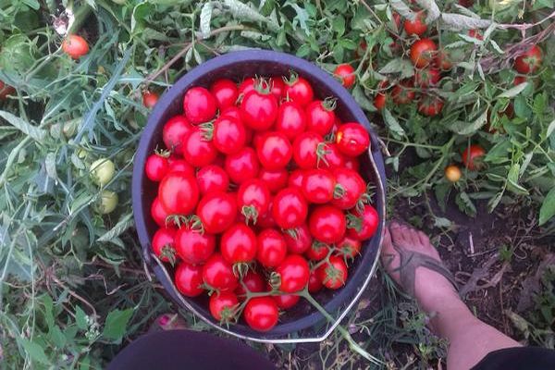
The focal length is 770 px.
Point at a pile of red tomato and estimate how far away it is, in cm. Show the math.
Pixel: (260, 196)
Endpoints: (252, 327), (269, 78)
Size in the image = sqrt((269 - 252)^2 + (327 - 78)^2) = 250 px
Real size: about 27.6 cm
Distance from the camera = focal length * real size / size in the image = 770 * 27.6 / 250 = 85.0 cm
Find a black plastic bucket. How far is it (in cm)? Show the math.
Pixel: (371, 169)
Endpoints: (221, 55), (304, 339)
Size in the image = sqrt((304 - 221)^2 + (339 - 55)^2) = 296 px
Real size: about 34.0 cm
Distance from the camera = focal length * real size / size in the image = 770 * 34.0 / 296 = 88.4 cm
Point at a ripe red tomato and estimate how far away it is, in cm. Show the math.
Pixel: (259, 107)
Endpoints: (256, 129), (263, 80)
Size in the image = sqrt((263 - 256)^2 + (129 - 80)^2) = 49 px
Real size: about 5.5 cm
Distance from the camera = focal length * real size / size in the image = 770 * 5.5 / 49 = 86.4 cm
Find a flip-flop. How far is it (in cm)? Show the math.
Pixel: (414, 264)
Endpoints: (391, 242), (458, 289)
Size in the image = sqrt((458 - 391)^2 + (289 - 242)^2) = 82 px
Real size: about 12.2 cm
Distance from the camera = focal length * real size / size in the image = 770 * 12.2 / 82 = 114.6 cm
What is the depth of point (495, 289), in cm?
117.0
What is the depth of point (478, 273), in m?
1.171
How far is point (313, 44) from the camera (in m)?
0.967
